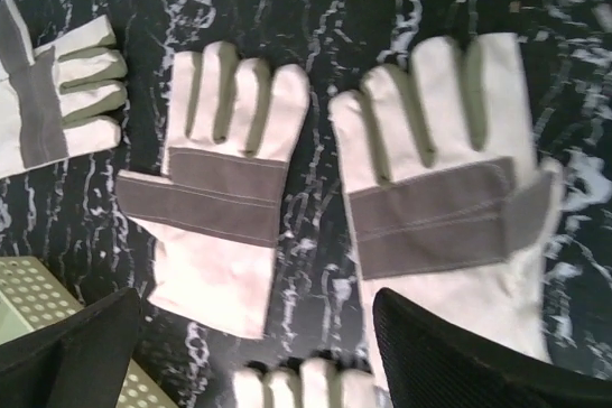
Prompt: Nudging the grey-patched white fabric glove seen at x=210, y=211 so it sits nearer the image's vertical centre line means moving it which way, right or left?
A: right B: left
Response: A

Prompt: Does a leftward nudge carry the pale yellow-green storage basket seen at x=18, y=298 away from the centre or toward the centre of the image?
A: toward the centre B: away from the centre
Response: B

